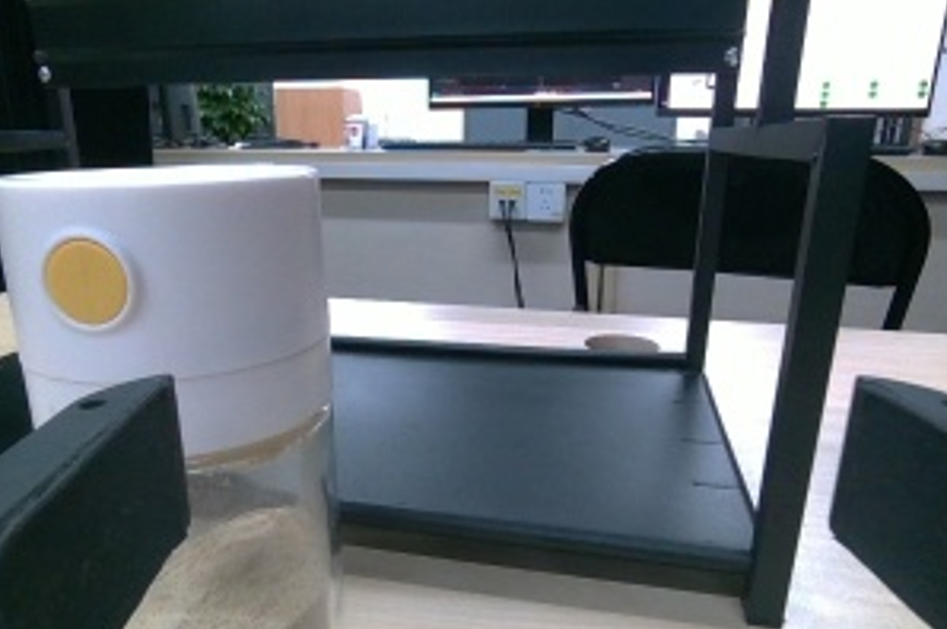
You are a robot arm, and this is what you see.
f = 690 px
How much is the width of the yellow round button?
16 mm
